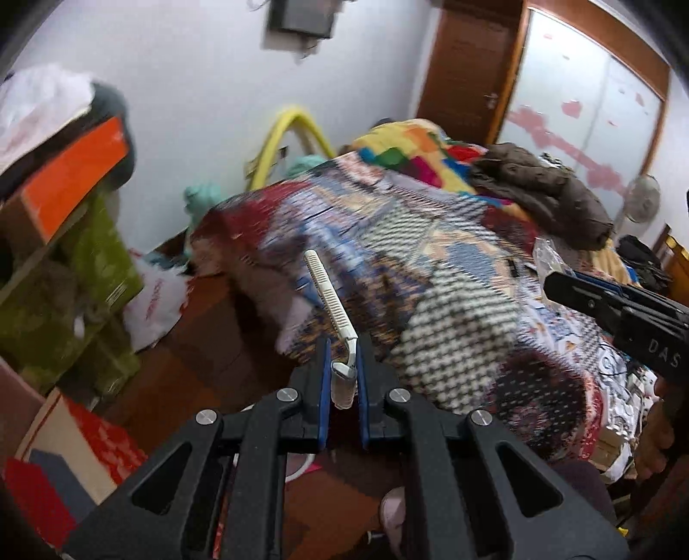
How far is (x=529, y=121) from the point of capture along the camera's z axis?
1.531 m

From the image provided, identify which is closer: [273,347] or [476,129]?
[273,347]

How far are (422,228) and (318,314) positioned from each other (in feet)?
1.037

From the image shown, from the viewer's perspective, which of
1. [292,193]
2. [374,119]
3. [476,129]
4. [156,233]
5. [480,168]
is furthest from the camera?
[476,129]

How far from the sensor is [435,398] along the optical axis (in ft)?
1.311

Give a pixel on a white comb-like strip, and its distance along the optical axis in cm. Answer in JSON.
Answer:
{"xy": [330, 293], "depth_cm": 16.0}

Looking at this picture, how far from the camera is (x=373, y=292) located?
44.1 centimetres

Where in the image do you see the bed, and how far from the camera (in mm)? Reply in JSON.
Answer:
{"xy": [452, 267], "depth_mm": 492}

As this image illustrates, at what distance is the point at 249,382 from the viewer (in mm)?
720

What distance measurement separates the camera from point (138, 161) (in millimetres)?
673

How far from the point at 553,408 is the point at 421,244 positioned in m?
0.443

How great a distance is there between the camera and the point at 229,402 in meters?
0.660

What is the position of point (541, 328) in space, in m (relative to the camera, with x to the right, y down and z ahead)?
(0.385, 0.100, 0.405)

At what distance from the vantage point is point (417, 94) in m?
2.421

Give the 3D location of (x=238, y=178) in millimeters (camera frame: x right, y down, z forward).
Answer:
(-533, -493, 1183)

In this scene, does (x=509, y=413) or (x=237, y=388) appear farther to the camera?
(x=237, y=388)

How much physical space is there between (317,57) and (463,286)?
1461mm

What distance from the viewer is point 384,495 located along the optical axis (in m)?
0.531

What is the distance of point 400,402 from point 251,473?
0.047 m

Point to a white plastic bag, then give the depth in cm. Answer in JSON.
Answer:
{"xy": [155, 297], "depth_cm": 69.0}
